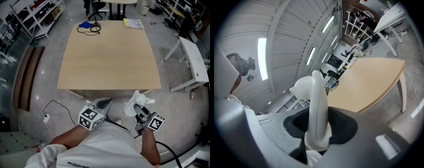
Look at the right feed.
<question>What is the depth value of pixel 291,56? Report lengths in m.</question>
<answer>1.690 m</answer>
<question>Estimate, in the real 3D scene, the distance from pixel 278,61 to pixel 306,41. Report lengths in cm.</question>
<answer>137.3 cm</answer>
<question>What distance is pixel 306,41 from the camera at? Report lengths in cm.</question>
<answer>172.5 cm</answer>
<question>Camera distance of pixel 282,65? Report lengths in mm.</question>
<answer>1581 mm</answer>
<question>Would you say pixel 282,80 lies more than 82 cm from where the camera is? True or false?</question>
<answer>True</answer>
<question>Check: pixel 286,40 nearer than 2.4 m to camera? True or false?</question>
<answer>True</answer>
